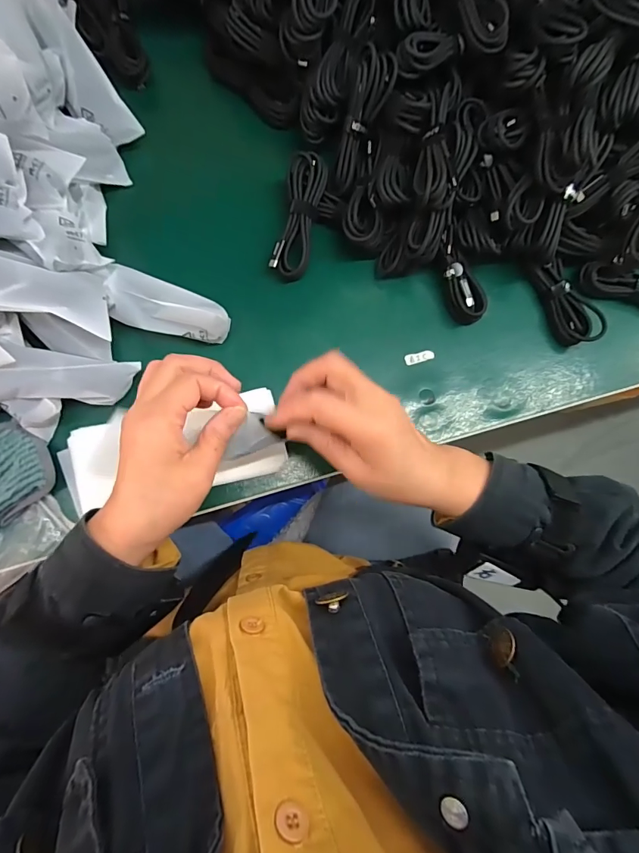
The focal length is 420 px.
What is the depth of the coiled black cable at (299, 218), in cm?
39.4
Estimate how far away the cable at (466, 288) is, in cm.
41.0
